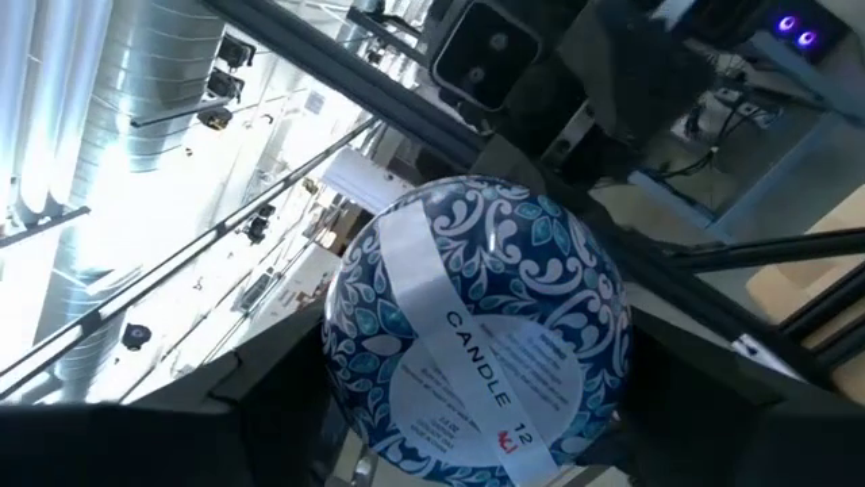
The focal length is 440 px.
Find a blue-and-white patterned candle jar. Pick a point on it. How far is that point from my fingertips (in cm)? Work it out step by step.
Where the fingertips would meet: pixel (473, 316), depth ≈ 10.9 cm
Blue-and-white patterned candle jar: pixel (473, 344), depth ≈ 7.8 cm
Ahead = object depth - fingertip depth = 7.8 - 10.9 = -3.1 cm
Right of the fingertips ≈ -0.3 cm
Down from the fingertips ≈ 0.0 cm
Straight-line distance = sqrt(ahead^2 + right^2 + down^2) = sqrt((-3.1)^2 + (-0.3)^2 + 0.0^2) = 3.1 cm
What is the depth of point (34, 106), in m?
1.726
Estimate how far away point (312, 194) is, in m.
4.928
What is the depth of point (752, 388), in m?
0.063
